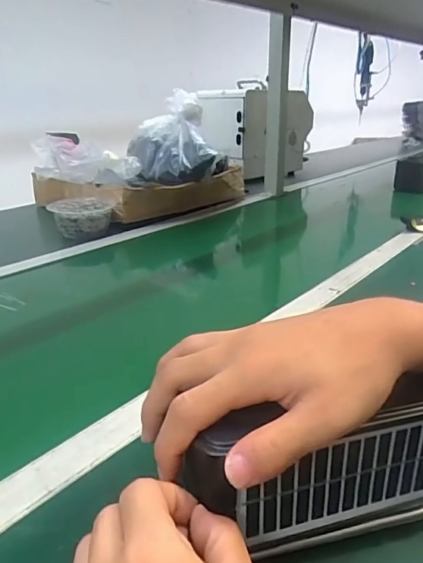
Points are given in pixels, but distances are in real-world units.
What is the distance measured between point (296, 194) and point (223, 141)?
36.5 cm

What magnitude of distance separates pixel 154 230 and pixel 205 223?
17.3cm

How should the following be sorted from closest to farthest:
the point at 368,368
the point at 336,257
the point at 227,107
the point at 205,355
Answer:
the point at 368,368
the point at 205,355
the point at 227,107
the point at 336,257

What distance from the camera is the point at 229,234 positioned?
1.269 metres

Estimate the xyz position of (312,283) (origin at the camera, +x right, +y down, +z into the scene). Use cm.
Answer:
(48.0, 0.6, 221.2)

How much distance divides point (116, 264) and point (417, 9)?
1308 mm

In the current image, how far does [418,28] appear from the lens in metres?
1.647

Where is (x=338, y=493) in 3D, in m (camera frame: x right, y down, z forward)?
(0.076, 0.127, 0.283)

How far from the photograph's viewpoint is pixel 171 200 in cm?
107.2

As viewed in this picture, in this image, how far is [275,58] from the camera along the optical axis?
1239 mm

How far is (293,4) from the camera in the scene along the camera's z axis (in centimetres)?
111.7

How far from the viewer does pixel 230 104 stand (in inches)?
59.76

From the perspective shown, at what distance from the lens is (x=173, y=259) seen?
3.688 ft

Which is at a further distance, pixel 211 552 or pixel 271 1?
pixel 271 1

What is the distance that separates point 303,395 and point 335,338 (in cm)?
3.9

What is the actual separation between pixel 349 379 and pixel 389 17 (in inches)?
62.25

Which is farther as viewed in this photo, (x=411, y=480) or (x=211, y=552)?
(x=411, y=480)

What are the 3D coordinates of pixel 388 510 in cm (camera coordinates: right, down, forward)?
(11.2, 14.4, 29.9)

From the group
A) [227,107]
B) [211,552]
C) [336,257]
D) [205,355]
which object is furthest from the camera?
[336,257]

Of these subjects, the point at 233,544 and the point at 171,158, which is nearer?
the point at 233,544

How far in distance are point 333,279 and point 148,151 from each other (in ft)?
2.083

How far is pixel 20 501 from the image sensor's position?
0.328 meters

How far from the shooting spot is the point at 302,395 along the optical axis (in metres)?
0.245
